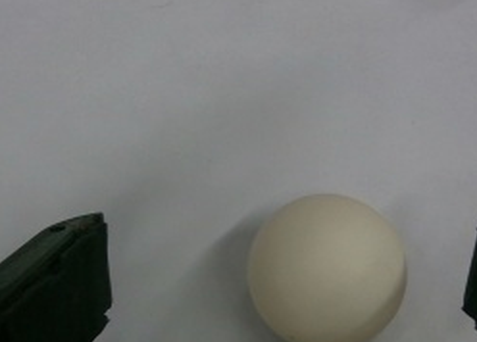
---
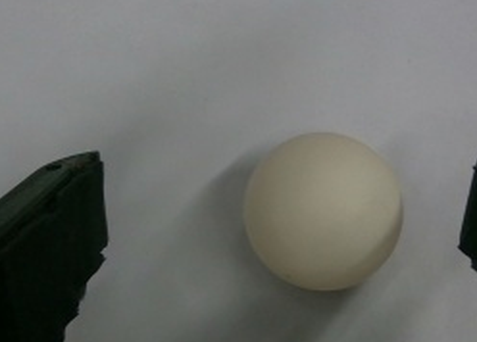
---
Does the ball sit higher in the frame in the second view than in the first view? yes
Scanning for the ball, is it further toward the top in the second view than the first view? yes
